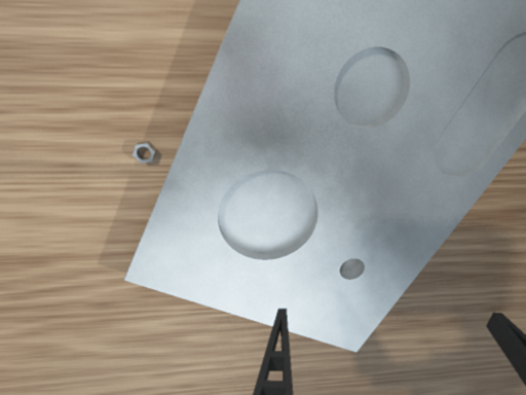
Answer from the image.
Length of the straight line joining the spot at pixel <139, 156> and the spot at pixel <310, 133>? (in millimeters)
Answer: Around 86 mm
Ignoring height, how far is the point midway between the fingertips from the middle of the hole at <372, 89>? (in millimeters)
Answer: Around 63 mm
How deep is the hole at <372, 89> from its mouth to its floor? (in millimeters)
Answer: Around 6 mm
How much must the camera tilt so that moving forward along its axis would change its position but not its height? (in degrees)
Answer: Around 65 deg
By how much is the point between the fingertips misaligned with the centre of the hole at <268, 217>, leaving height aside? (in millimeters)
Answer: Around 30 mm
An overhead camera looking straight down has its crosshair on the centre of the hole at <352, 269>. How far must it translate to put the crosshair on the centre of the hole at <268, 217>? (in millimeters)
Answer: Around 62 mm
